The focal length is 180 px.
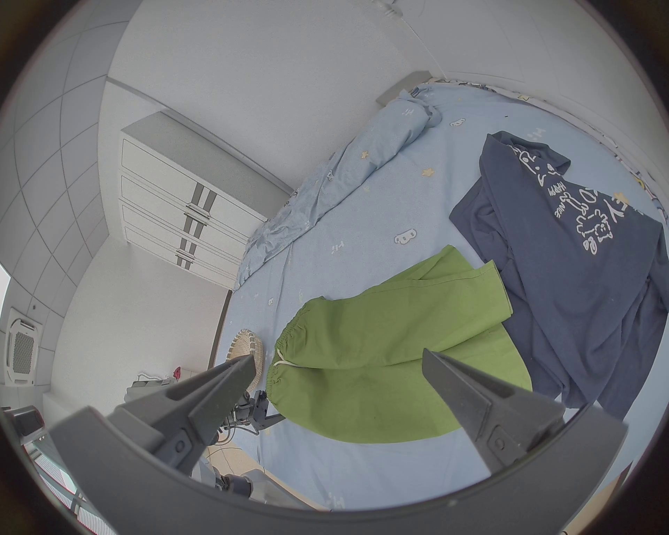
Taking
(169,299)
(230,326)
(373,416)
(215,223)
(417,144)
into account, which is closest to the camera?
(373,416)

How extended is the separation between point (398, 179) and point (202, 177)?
1395 mm

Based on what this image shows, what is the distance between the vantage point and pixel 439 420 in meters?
0.181

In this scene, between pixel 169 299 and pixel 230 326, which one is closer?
pixel 230 326

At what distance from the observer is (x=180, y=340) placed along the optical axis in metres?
2.344

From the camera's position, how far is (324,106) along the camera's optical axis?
112.1 centimetres

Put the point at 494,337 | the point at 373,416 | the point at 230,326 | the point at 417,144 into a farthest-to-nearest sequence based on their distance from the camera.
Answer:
the point at 230,326 → the point at 417,144 → the point at 373,416 → the point at 494,337

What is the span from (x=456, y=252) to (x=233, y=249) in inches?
75.46

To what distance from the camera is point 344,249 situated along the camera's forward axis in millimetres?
521

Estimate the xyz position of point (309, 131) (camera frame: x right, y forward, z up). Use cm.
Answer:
(-20.0, 129.1, 114.7)

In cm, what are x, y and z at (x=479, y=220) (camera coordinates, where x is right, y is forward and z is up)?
(25.6, 25.6, 8.4)

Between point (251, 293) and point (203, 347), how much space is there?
2.751 meters

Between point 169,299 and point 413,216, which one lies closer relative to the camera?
point 413,216

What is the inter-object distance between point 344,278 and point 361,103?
1460mm

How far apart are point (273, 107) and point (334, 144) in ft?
1.973

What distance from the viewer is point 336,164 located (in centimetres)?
71.0

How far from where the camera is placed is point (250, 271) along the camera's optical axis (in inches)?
44.75

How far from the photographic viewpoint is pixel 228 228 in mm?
1485

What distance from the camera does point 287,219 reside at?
86.3cm

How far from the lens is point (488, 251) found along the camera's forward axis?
9.07 inches

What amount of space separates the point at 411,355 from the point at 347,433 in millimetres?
180

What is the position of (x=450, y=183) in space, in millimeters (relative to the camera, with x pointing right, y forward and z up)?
(263, 338, 190)

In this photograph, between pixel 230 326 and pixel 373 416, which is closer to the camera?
pixel 373 416
